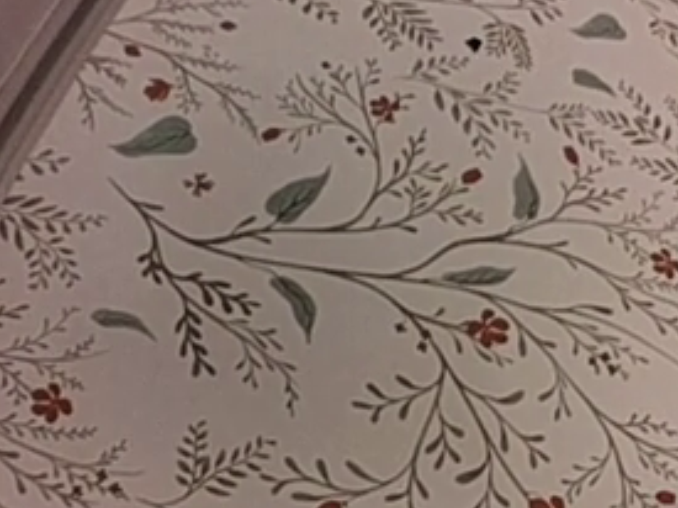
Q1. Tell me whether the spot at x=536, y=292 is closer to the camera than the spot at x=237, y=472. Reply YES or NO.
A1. NO

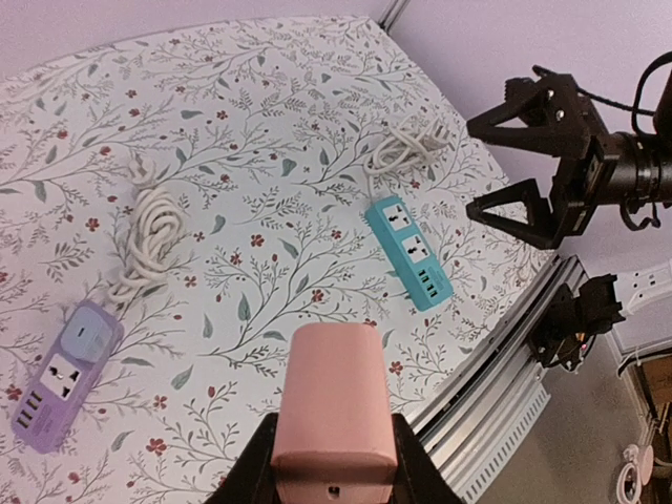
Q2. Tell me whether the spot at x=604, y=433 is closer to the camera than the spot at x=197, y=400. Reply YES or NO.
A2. NO

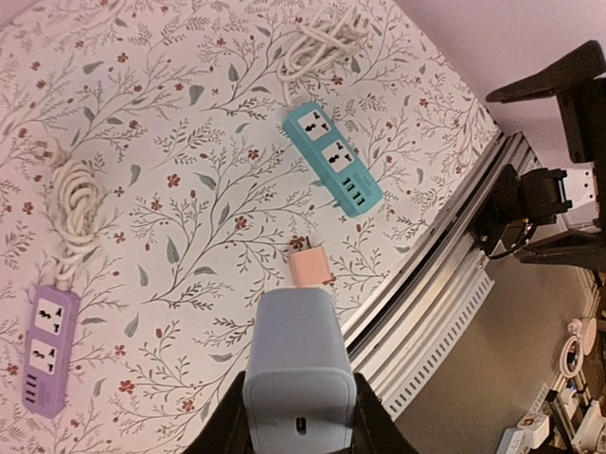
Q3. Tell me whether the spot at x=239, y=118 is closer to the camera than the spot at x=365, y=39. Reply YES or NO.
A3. YES

